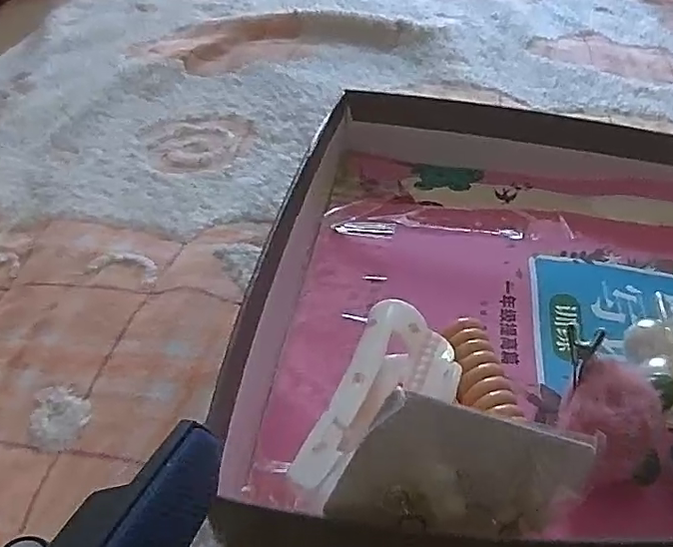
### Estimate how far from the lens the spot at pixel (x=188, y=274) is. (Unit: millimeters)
259

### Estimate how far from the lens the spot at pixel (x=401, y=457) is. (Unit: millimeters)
132

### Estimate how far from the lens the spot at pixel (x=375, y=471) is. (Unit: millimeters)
134

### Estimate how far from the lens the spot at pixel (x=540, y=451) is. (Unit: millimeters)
141

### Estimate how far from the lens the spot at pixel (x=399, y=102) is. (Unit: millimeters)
305

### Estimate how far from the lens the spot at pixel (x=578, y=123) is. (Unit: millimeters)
294

